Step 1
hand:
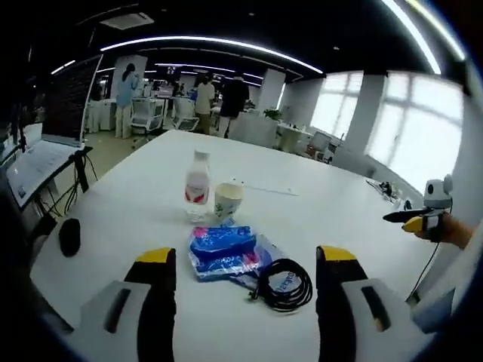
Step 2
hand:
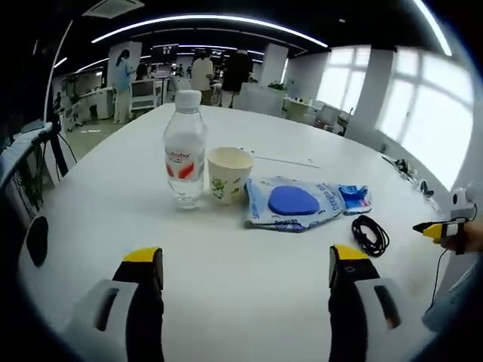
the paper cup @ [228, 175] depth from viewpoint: 23 cm.
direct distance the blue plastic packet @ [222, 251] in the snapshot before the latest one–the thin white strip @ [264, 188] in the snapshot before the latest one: 36 cm.
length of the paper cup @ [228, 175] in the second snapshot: 10 cm.
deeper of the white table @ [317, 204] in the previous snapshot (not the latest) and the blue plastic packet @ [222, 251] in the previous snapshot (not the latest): The white table.
